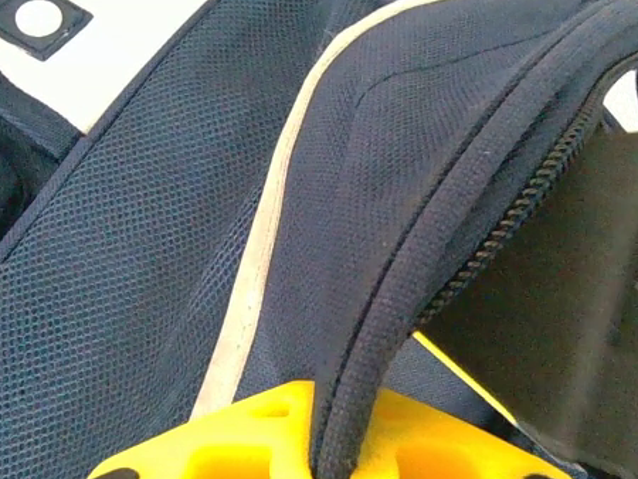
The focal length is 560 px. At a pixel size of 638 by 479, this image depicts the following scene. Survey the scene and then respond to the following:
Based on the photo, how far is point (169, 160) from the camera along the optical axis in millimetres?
166

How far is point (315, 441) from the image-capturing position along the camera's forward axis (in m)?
0.07

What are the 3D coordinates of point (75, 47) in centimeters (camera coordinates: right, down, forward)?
(-7.8, -6.1, 17.7)

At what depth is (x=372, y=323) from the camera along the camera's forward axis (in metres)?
0.07

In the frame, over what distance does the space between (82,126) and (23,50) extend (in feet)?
0.11

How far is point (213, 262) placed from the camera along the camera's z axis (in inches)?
6.43

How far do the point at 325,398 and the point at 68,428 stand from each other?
10.8 cm

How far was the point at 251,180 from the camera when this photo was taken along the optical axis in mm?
172

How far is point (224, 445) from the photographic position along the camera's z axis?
0.232 feet

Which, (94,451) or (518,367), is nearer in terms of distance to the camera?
(518,367)

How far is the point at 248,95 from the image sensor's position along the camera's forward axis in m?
0.18

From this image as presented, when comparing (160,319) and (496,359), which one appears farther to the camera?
(160,319)

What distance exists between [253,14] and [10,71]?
7.8 centimetres

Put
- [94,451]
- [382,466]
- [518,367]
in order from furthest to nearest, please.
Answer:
[94,451], [518,367], [382,466]

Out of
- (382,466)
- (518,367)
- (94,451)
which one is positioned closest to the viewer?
(382,466)

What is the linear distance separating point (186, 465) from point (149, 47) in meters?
0.15

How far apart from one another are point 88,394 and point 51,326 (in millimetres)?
21

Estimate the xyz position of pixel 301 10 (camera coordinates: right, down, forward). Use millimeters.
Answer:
(-6, -78, 189)

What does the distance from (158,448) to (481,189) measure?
5.2 centimetres

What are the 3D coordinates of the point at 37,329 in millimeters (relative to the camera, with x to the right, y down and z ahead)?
(-75, 24, 148)

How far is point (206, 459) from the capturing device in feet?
0.23

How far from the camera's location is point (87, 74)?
0.17 metres
